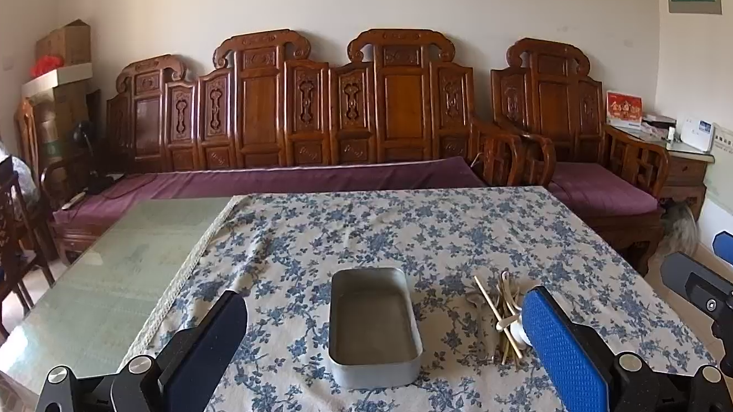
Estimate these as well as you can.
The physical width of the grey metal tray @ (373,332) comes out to 13.6 centimeters.
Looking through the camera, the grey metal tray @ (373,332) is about 50.1 centimeters away.
